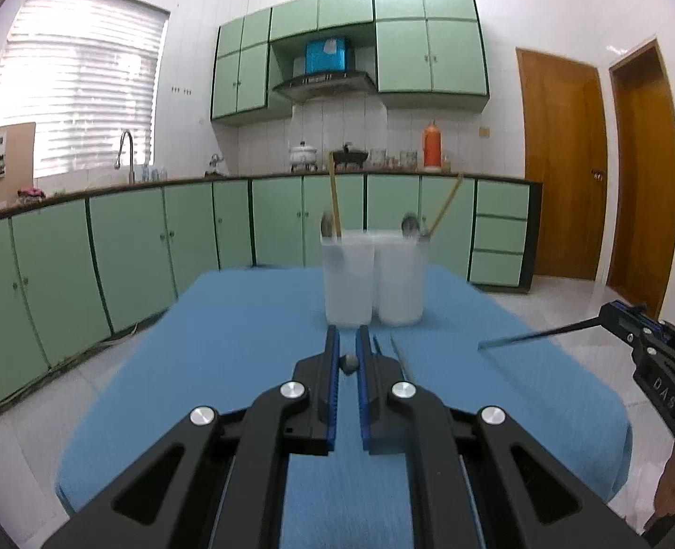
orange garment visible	no
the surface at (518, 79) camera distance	1.66 m
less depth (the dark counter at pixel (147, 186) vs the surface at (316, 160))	the dark counter at pixel (147, 186)
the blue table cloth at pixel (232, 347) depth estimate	0.34 m
